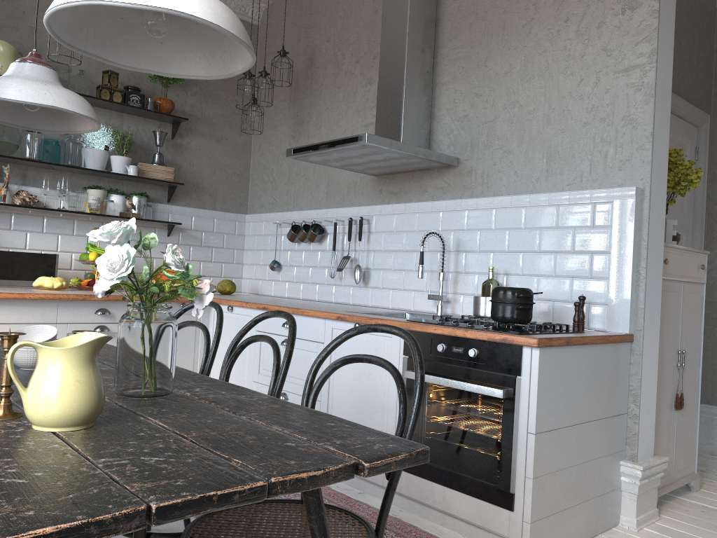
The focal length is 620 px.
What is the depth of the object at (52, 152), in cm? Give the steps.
Edge pixels: (50, 138), (50, 162)
Actual size: about 16.0 cm
Apparent size = 162 - 138 = 24 px
Distance from the camera = focal length * actual size / apparent size = 620 * 16.0 / 24 = 413.3 cm
